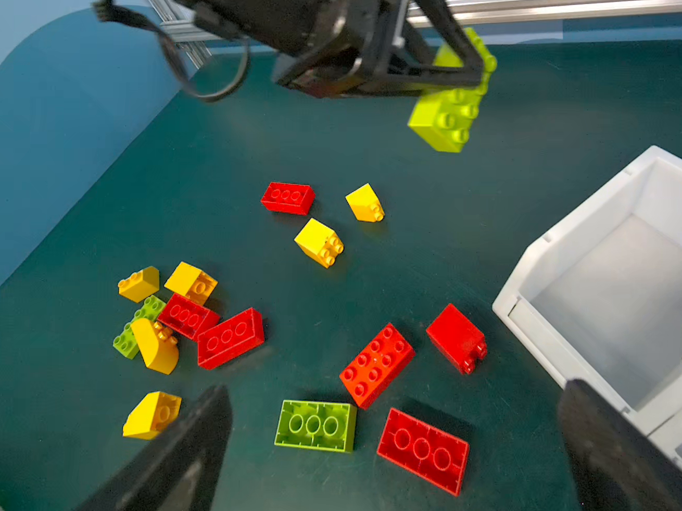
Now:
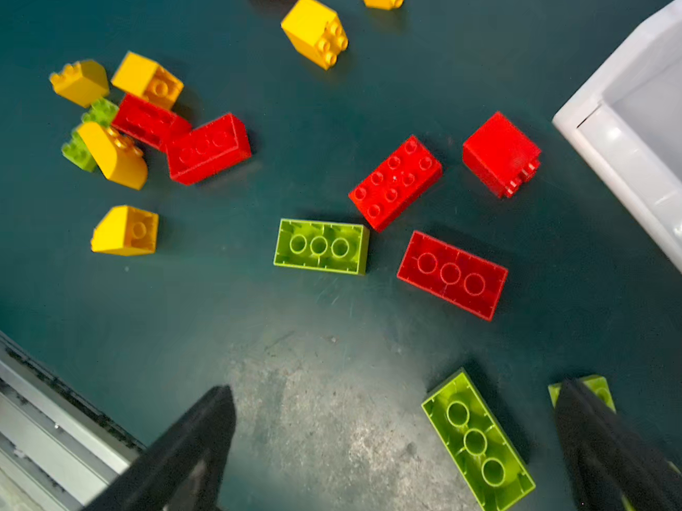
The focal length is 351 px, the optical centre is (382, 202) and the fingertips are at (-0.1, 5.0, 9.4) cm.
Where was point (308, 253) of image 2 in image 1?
[304, 432]
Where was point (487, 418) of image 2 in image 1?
out of view
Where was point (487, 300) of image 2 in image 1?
[453, 474]
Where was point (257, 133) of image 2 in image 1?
[270, 321]
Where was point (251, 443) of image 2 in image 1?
out of view
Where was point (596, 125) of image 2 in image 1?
[520, 314]
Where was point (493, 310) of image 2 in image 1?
[458, 485]
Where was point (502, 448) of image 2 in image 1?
out of view
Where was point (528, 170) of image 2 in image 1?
[478, 350]
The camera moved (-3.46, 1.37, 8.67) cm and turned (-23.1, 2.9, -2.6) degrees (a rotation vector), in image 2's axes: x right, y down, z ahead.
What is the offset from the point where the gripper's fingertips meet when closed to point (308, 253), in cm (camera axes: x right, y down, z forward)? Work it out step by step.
Same point in image 1: (304, 432)
Lens distortion: small
Corrected for the turn = (304, 432) rotated by (23.1, -2.9, 2.6) degrees = (292, 263)
Parallax in x = 292 - 308 = -16 px
Pixels from centre = 292 - 382 = -90 px
Depth = (focal length · move right - pixels from centre · move ahead) / parallax = (351 · (-3.46) - (-90) · 8.67) / (-16) = (-1214.46 - (-780.3)) / (-16) = -434.16 / (-16) = 27.1 cm
Right of the camera ≈ -5.7 cm
Down from the camera ≈ 3.7 cm
From the fingertips = (right, down, depth) - fingertips = (-5.7, 3.7, 27.1) - (-0.1, 5.0, 9.4) = (-5.6, -1.3, 17.7) cm
Would closing now pinch that exact spot? no
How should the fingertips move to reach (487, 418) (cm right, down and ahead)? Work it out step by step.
Same point in image 1: out of view, so can't triangulate
Depth ≈ 20.8 cm
Right of the camera ≈ 6.3 cm
Down from the camera ≈ 12.0 cm
From the fingertips = (right, down, depth) - fingertips = (6.3, 12.0, 20.8) - (-0.1, 5.0, 9.4) = (6.4, 7.0, 11.4) cm
Would closing now pinch that exact spot? no
